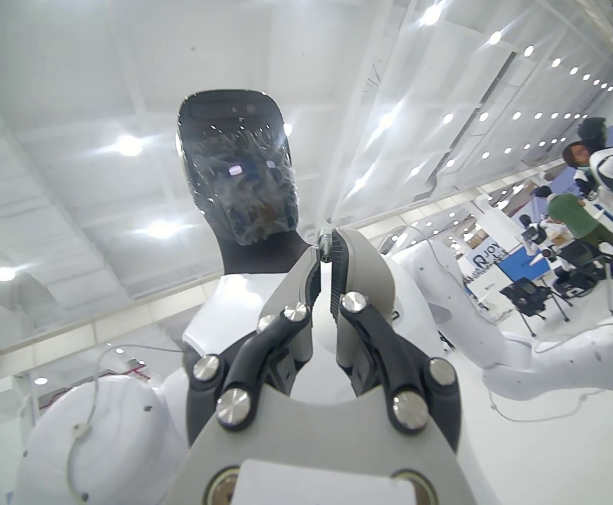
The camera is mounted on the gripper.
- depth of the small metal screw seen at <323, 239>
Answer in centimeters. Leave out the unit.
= 13
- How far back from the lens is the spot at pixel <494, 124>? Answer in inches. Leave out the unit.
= 176
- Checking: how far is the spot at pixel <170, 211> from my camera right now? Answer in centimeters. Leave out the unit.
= 323
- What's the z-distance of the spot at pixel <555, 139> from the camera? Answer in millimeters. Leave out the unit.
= 5591
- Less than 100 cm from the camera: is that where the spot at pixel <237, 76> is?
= no
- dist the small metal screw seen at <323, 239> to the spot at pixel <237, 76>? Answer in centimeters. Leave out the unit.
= 305
